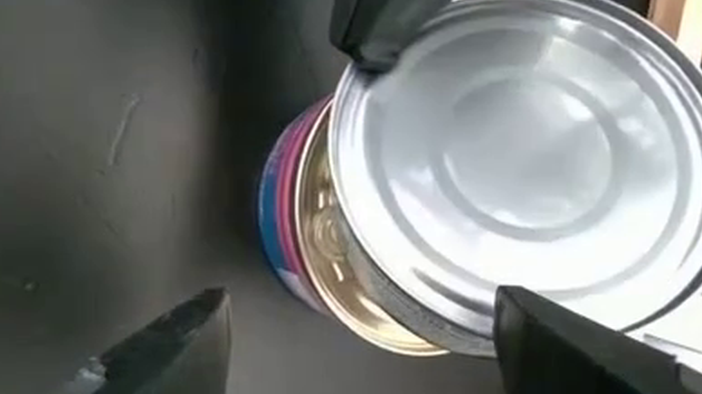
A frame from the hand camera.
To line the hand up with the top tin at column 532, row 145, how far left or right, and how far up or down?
4.0 centimeters right, then 2.4 centimeters up
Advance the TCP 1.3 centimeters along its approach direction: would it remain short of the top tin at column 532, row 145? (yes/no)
yes
